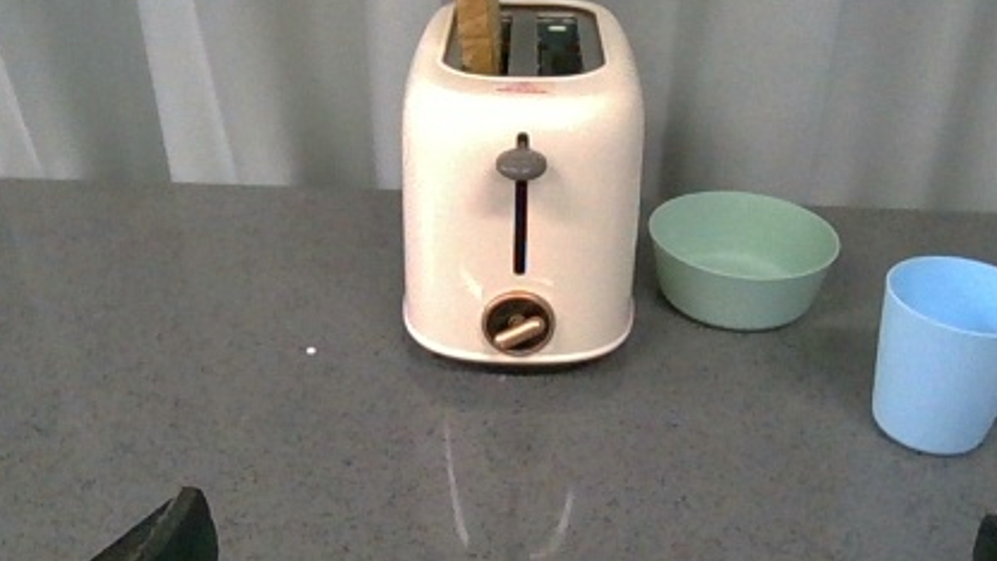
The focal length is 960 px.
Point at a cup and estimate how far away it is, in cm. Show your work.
Position in the image: (952, 387)
Opposite edges: (949, 453), (973, 260)
Size in the image = √((973 − 949)² + (453 − 260)²) = 194 px
True size ≈ 10.4 cm
Distance = focal length × true size ÷ size in the image = 960 × 10.4 ÷ 194 = 51.5 cm
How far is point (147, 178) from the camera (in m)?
0.803
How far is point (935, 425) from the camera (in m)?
0.489
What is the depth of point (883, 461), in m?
0.495
